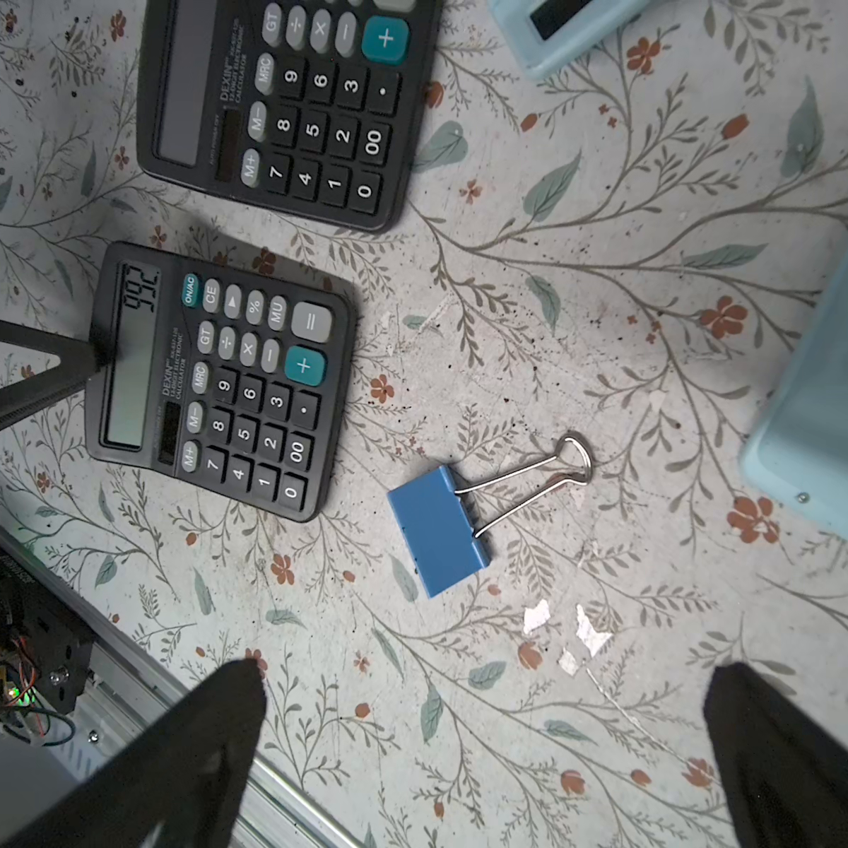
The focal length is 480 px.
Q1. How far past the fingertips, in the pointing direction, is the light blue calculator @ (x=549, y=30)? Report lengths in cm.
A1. About 15.8 cm, forward only.

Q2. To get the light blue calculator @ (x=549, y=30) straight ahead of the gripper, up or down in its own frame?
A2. Go up.

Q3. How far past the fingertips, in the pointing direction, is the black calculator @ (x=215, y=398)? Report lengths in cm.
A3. About 18.6 cm, forward only.

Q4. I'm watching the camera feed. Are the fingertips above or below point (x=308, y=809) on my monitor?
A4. The fingertips appear above point (x=308, y=809) in the photo.

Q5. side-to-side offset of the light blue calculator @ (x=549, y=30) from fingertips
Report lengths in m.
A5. 0.021 m right, more or less.

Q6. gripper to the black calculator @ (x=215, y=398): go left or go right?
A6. Left, that's it.

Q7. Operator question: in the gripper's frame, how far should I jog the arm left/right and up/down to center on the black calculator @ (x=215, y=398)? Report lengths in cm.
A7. Move 16.0 cm left and 2.7 cm down.

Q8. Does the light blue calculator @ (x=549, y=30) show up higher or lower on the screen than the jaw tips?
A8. In the shot, the light blue calculator @ (x=549, y=30) appears higher than the jaw tips.

